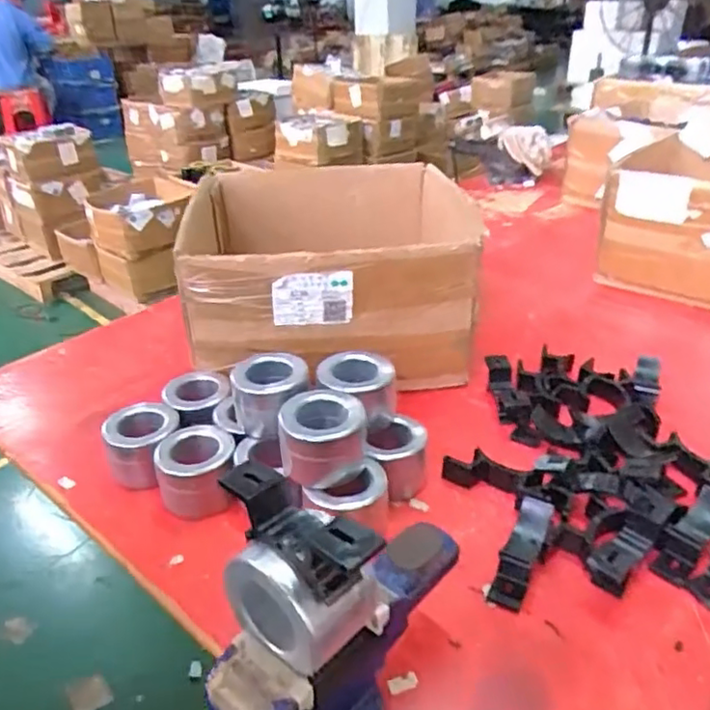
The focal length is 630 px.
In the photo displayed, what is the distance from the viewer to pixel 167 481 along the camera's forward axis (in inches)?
21.34

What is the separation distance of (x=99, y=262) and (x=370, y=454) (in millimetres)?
2239

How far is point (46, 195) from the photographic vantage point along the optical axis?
2.580 metres

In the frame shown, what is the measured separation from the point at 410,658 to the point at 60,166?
2.644 meters

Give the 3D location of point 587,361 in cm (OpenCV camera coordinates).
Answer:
(27.4, 0.7, 73.9)

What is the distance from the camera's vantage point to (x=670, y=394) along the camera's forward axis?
0.690m

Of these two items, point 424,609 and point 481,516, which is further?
point 481,516

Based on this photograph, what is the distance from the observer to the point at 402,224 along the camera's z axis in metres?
0.977

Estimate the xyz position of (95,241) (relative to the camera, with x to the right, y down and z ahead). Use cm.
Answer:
(-99.4, -43.5, 241.4)

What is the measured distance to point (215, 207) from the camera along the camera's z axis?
3.104ft

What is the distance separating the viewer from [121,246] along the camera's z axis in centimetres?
229.3

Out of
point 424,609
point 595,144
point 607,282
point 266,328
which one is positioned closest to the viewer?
point 424,609

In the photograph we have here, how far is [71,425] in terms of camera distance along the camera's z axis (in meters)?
0.683

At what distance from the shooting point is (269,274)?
0.628 meters

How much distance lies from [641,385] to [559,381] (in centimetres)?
8.5

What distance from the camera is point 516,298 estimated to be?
36.99 inches

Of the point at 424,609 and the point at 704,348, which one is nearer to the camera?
the point at 424,609

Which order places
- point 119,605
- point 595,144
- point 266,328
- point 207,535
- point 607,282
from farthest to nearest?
point 119,605, point 595,144, point 607,282, point 266,328, point 207,535

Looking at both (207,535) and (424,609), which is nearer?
(424,609)

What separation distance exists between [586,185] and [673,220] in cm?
48.0

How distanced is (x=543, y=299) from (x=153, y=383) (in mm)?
566

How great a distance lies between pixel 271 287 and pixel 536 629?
38.7 centimetres

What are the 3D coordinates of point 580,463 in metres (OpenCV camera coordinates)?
(0.209, 0.101, 0.584)
